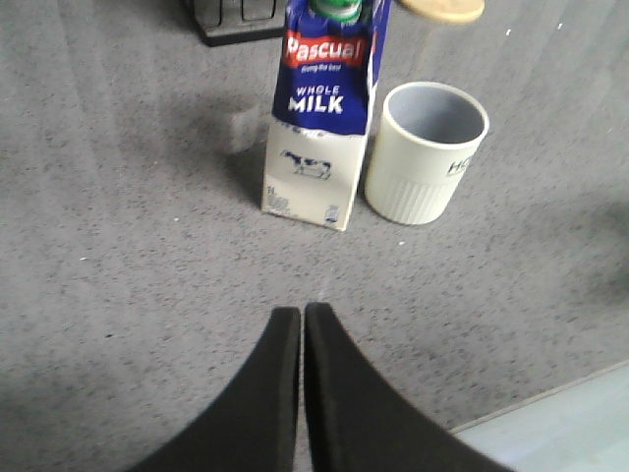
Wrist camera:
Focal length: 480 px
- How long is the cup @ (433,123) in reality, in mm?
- 119 mm
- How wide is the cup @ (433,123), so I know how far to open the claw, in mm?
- 75 mm
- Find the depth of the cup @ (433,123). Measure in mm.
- 426 mm
